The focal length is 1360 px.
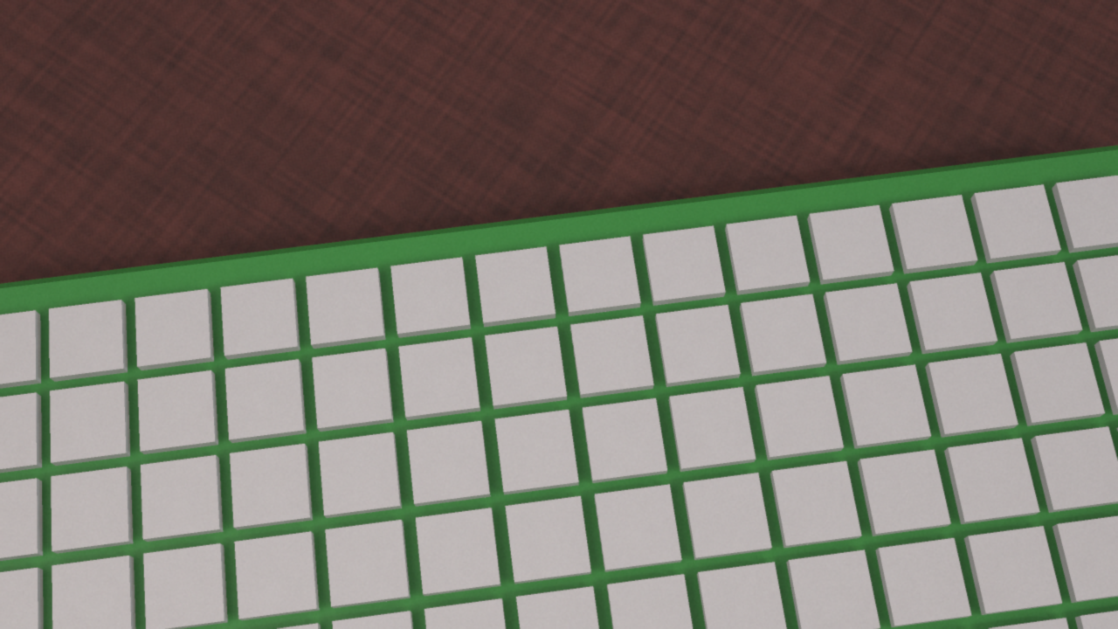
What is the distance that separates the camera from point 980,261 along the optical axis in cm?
30.7

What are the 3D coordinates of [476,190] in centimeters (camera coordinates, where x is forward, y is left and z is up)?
(33.1, 2.0, 3.0)

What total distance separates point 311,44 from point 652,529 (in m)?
0.152

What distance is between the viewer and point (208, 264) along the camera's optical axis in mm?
308

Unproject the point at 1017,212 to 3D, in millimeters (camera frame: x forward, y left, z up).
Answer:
(308, -103, 23)

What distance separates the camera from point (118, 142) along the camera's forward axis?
1.102 feet

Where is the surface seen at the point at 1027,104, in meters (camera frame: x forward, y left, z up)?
(0.338, -0.116, 0.052)

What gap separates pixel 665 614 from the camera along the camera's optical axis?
11.01 inches

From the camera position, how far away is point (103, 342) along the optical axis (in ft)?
0.982

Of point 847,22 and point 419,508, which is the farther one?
point 847,22

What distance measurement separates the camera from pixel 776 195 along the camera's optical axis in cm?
31.3

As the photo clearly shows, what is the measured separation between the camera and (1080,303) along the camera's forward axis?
0.997ft

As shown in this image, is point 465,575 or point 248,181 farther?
point 248,181

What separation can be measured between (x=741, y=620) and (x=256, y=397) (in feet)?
0.372

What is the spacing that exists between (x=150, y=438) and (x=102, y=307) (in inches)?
1.28

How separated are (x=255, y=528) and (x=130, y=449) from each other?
0.033 meters

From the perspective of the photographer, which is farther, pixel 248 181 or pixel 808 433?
pixel 248 181

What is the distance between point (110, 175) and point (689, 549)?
0.548 feet

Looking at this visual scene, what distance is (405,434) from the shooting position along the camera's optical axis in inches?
11.62

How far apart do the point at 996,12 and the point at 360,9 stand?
16.2cm

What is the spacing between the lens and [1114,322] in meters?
0.299
